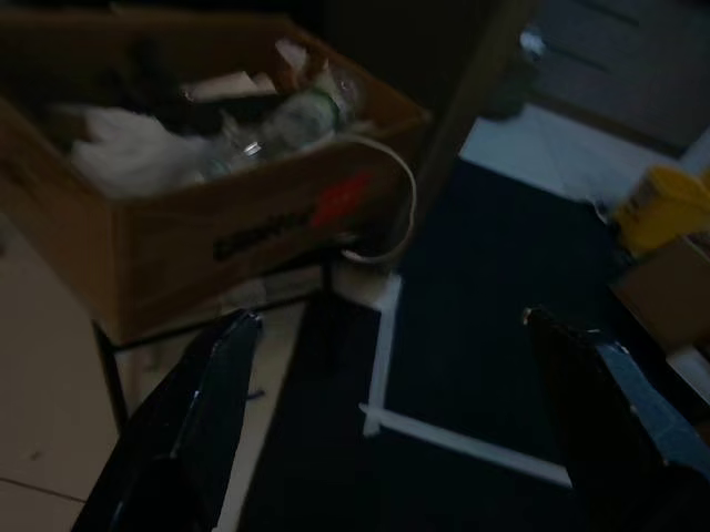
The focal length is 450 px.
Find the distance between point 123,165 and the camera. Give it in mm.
Maybe 339 millimeters.
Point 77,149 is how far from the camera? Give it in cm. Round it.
It's roughly 36 centimeters from the lens.
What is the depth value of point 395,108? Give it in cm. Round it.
63 centimeters.
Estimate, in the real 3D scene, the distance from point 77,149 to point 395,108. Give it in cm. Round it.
I'd say 41 centimeters.
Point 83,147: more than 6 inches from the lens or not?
yes
